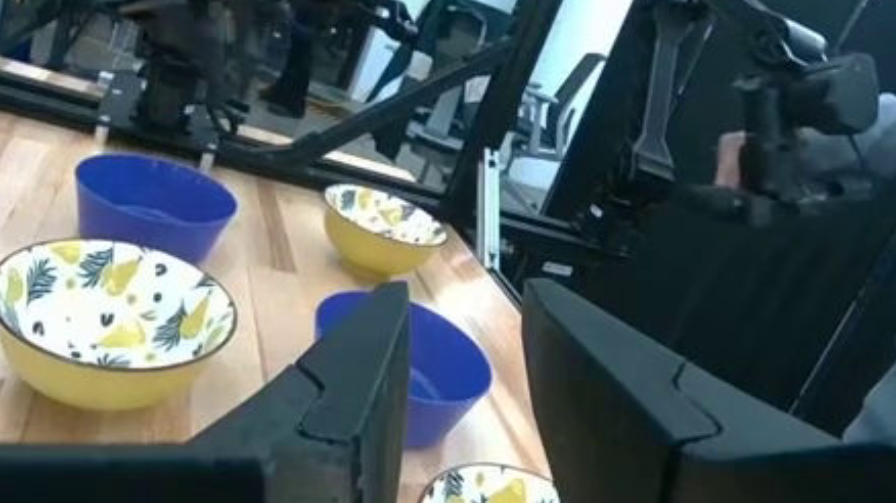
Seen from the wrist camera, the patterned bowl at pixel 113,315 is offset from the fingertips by 18.9 centimeters left.
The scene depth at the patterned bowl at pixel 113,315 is 39.4 centimeters.
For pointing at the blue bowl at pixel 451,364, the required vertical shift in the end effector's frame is down.
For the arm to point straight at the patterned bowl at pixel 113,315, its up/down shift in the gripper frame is 14.5 centimeters down.
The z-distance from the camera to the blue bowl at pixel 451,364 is 47.3 centimeters.
